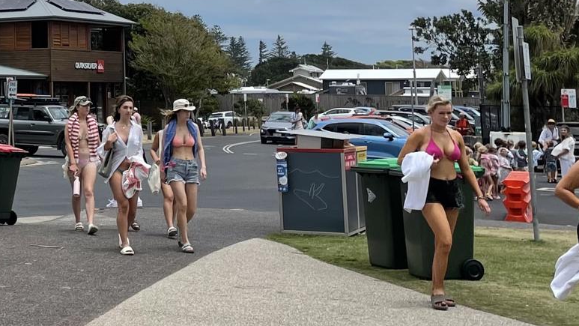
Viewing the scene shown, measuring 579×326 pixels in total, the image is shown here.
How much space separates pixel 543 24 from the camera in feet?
161

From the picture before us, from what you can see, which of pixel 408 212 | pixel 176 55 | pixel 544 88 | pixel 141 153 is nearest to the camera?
pixel 408 212

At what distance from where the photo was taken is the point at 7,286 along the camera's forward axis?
9064 mm

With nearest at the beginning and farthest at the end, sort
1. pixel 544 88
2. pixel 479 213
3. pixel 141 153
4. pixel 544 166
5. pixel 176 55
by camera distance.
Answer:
pixel 141 153 < pixel 479 213 < pixel 544 166 < pixel 544 88 < pixel 176 55

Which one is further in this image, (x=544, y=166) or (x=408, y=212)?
(x=544, y=166)

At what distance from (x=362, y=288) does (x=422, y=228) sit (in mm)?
944

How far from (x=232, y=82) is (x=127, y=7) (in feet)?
29.7

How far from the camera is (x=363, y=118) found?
102 ft

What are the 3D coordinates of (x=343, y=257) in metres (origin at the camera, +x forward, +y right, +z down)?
(11.56, 0.59, 1.04)

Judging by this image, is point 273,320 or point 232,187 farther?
point 232,187

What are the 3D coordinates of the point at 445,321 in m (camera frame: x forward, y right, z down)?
(8.23, 1.21, 1.23)

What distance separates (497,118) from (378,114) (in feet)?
16.2

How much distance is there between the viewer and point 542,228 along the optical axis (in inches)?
642

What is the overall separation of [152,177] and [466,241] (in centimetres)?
395

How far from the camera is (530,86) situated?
44284 mm

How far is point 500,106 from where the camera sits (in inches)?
1629

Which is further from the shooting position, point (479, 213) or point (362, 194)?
point (479, 213)

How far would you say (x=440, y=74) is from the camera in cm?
5988

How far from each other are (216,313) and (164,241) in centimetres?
444

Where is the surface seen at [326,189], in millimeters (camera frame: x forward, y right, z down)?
(13446, 477, 345)

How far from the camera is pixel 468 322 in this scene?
8.20 m

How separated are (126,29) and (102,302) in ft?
197

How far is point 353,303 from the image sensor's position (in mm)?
8837
